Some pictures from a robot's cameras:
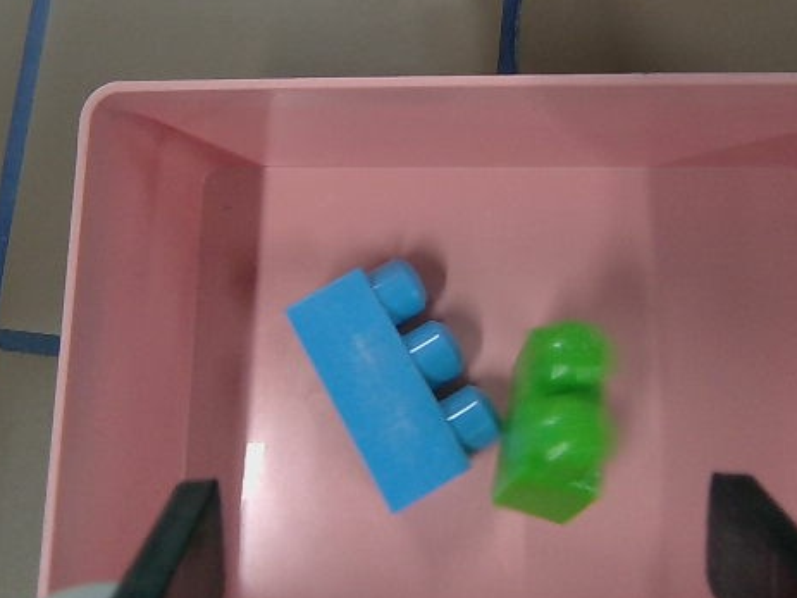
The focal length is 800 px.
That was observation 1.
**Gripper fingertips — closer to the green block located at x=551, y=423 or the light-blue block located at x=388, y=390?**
the green block

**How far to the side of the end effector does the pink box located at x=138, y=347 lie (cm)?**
left by 12.2 centimeters

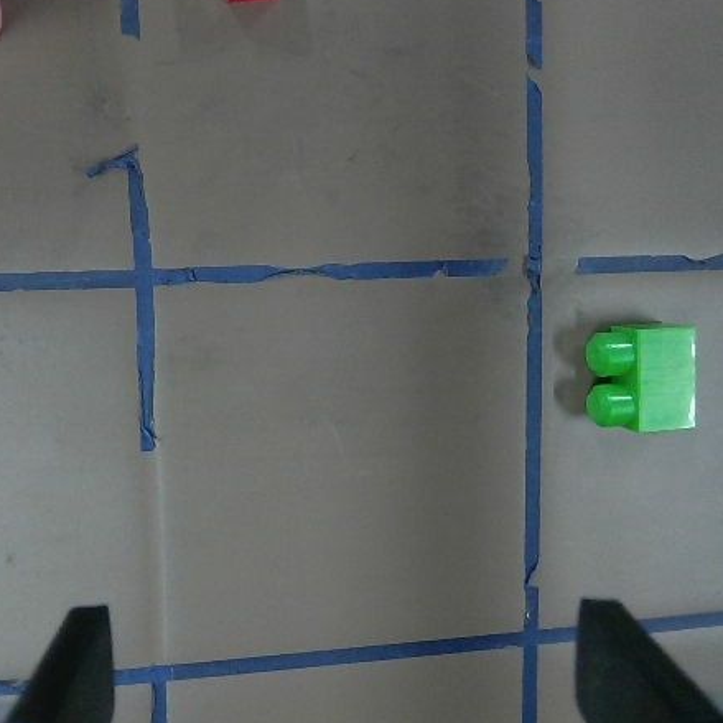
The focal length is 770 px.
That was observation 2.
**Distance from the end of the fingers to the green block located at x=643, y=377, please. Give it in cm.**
35.8 centimeters

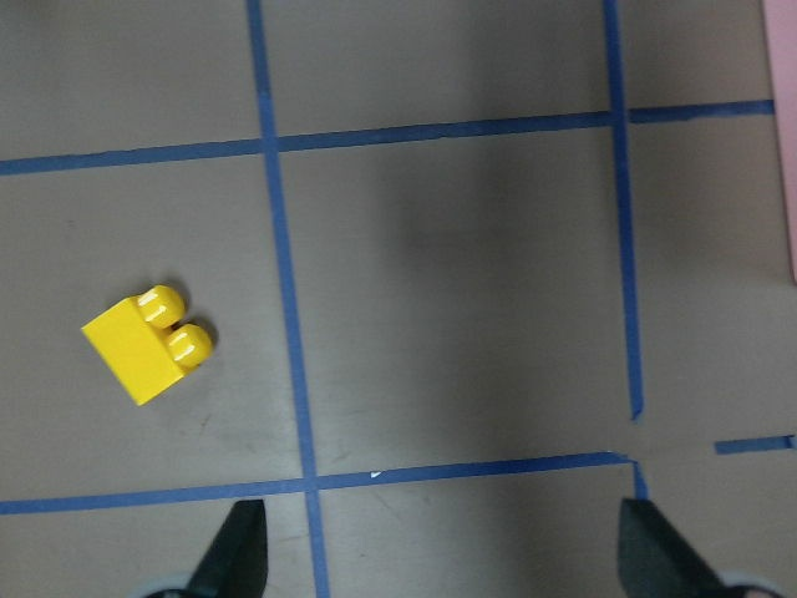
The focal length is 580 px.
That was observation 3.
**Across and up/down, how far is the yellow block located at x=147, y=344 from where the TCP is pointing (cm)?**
left by 18.0 centimeters and up by 0.5 centimeters

